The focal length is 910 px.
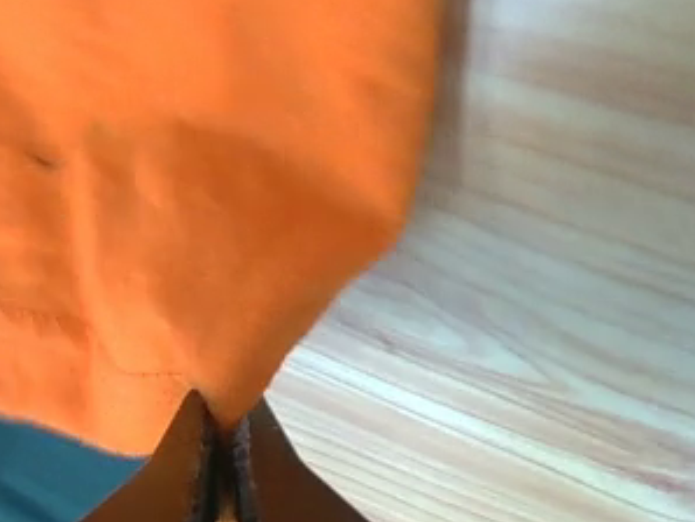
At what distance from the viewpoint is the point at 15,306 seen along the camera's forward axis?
6.48 inches

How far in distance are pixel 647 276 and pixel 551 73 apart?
0.109 ft

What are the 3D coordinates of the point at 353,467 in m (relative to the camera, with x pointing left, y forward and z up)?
(-0.001, 0.192, -0.044)

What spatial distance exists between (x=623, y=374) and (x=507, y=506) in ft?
0.144

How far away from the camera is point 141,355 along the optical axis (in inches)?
5.85

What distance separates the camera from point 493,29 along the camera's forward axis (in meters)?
0.125

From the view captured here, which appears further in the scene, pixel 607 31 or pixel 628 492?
pixel 628 492

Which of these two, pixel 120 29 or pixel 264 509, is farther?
pixel 120 29

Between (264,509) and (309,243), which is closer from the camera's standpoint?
(264,509)

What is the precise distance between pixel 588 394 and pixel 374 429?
47 millimetres

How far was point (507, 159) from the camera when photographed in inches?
5.31

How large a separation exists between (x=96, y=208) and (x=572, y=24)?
0.274 ft

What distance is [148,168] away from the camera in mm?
152

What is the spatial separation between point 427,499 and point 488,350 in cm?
4.6

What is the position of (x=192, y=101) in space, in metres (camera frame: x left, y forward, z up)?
(0.026, 0.147, 0.026)

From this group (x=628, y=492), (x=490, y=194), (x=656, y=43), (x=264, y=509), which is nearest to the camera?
(x=264, y=509)

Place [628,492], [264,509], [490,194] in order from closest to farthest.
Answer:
[264,509] < [490,194] < [628,492]

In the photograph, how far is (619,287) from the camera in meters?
0.138

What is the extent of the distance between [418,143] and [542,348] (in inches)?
1.62

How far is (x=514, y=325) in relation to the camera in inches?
5.95

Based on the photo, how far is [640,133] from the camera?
0.124 metres

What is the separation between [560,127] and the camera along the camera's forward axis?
12.8 cm

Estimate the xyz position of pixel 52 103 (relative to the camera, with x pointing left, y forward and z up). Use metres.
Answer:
(0.053, 0.160, 0.029)
